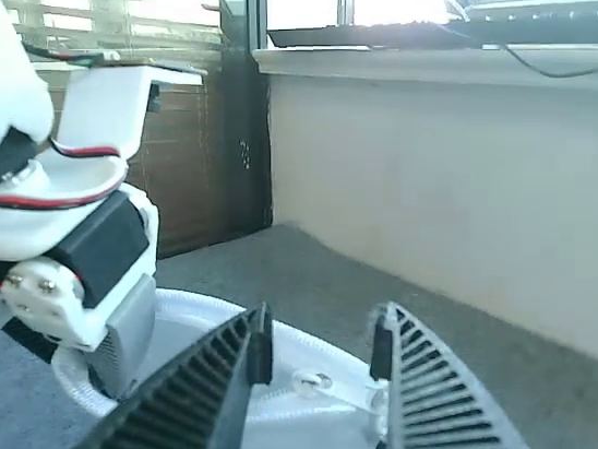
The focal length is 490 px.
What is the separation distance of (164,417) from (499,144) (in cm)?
44.3

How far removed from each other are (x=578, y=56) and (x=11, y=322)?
0.39 meters

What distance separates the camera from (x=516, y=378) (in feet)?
1.37

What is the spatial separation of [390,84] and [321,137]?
135 millimetres

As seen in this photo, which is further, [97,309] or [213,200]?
[213,200]

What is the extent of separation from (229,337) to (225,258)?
551mm

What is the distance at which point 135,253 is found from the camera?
0.553 feet

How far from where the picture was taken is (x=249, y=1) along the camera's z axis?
697 mm

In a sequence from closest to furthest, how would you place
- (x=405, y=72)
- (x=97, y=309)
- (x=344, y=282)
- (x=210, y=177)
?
(x=97, y=309), (x=405, y=72), (x=344, y=282), (x=210, y=177)

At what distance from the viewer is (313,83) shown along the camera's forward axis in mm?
642

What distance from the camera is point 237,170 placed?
761 mm

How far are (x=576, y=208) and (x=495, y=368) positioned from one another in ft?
0.51

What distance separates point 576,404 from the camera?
0.39m

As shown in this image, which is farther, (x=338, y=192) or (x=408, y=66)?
(x=338, y=192)

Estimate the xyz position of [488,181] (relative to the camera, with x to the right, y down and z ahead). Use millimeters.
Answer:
(186, -42, 479)

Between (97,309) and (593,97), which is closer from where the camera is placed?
(97,309)

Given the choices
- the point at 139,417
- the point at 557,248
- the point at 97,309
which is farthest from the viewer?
the point at 557,248

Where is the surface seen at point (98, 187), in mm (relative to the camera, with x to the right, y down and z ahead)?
(-61, -11, 152)

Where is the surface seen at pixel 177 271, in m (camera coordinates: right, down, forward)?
(-0.153, 0.059, 0.623)

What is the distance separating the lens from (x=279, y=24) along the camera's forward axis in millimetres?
737

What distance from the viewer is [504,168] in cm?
46.2

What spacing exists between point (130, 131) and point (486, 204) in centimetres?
39.7

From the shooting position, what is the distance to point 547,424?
0.37 meters
